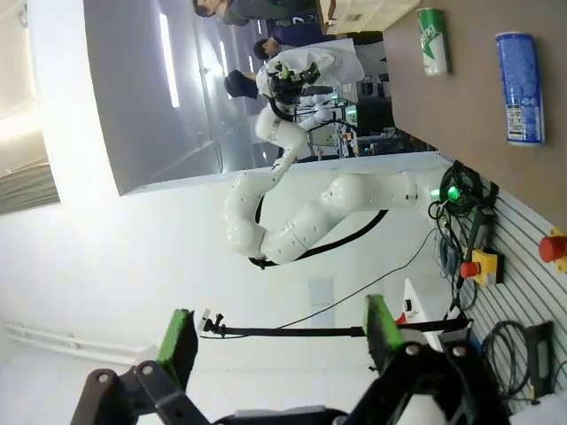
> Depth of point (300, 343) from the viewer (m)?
2.558
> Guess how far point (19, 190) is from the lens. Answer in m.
2.030
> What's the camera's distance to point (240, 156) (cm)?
456.4
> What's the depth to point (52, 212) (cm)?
205.2
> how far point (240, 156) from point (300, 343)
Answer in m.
2.910
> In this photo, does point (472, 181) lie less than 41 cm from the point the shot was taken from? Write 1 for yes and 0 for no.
0
